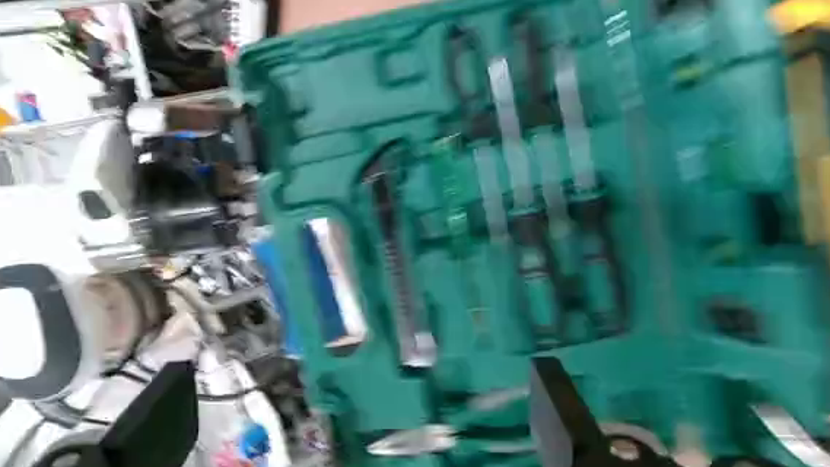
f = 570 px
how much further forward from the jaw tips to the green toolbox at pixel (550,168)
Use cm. 18.4 cm
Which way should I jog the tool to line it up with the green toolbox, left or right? Right
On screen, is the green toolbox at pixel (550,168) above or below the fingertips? Above
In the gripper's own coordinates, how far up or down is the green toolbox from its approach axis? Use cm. 3.0 cm up
